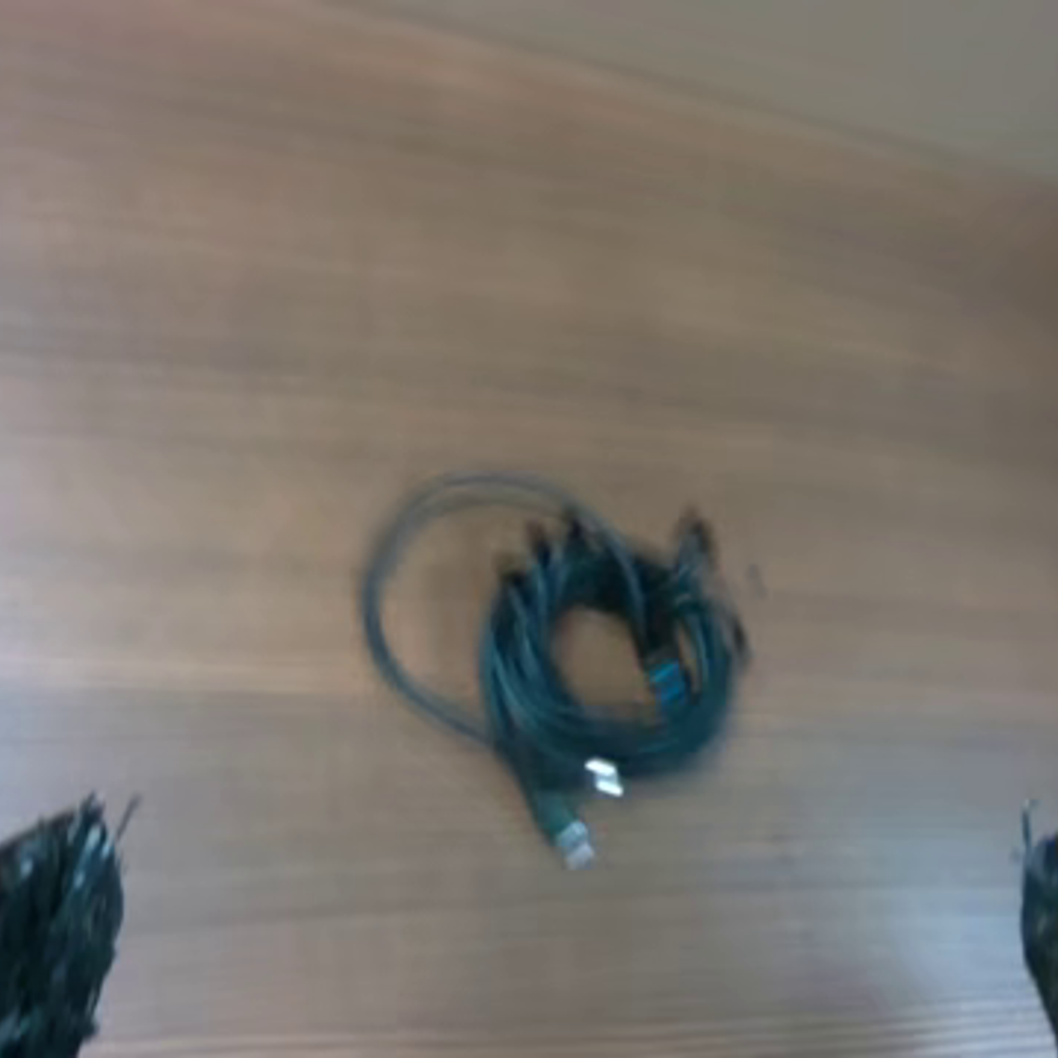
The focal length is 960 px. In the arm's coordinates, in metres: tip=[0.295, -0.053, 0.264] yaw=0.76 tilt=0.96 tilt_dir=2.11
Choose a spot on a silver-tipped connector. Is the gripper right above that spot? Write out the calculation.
Silver-tipped connector: pixel (574, 839)
Spot straight below the gripper: (343, 966)
Gap right in the image ≈ 0.084 m
Gap up in the image ≈ 0.048 m
Image right, in the arm's axes = (cos(yaw), sin(yaw)) = (cos(0.76), sin(0.76)) = (0.725, 0.689)
Image up, in the arm's axes = (-sin(yaw), cos(yaw)) = (-0.689, 0.725)
Move = gap right × image right + gap up × image up = 0.084 × (0.725, 0.689) + 0.048 × (-0.689, 0.725) = (0.028, 0.093) m
New position = tip + move = (0.295, -0.053) + (0.028, 0.093) = (0.323, 0.040) m
Length of the move = √(0.028² + 0.093²) = 0.097 m
Lined up (within 0.02 m)? 0.097 ≥ 0.02, so no
